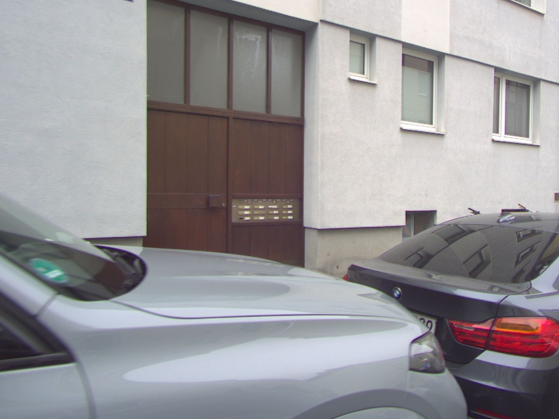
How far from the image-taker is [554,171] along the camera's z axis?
9.15 metres

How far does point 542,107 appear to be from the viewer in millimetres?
8885

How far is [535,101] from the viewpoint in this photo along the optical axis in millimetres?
8751

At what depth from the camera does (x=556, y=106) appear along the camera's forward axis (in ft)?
29.9

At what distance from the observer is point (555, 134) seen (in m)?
9.09

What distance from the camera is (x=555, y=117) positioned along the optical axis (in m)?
9.08

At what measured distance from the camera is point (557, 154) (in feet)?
30.1

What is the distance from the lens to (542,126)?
8.86 metres
